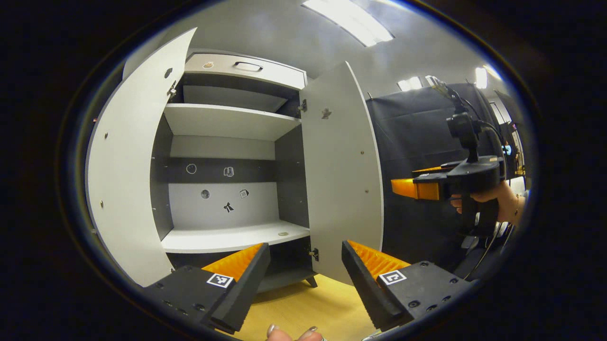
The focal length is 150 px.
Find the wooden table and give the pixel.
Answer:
(308, 308)

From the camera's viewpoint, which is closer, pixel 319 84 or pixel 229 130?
pixel 319 84

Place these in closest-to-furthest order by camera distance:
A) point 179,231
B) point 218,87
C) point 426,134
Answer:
1. point 179,231
2. point 218,87
3. point 426,134

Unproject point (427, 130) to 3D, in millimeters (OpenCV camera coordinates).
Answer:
(800, -312, 678)

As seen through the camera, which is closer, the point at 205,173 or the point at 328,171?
the point at 328,171

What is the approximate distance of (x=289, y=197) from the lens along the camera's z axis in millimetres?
608

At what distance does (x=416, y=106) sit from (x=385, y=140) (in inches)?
15.51

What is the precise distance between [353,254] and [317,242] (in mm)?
378

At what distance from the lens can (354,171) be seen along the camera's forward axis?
34.1 cm

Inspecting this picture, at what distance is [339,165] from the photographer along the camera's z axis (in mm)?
378

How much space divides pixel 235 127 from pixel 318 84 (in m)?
0.356

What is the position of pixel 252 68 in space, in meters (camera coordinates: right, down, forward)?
(-0.189, -0.456, 0.428)

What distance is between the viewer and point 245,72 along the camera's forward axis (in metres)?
0.412

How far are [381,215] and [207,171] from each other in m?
0.618

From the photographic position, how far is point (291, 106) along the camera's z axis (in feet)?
1.933

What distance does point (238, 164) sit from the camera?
61.7 centimetres

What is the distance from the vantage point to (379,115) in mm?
959

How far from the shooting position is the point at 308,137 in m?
0.484
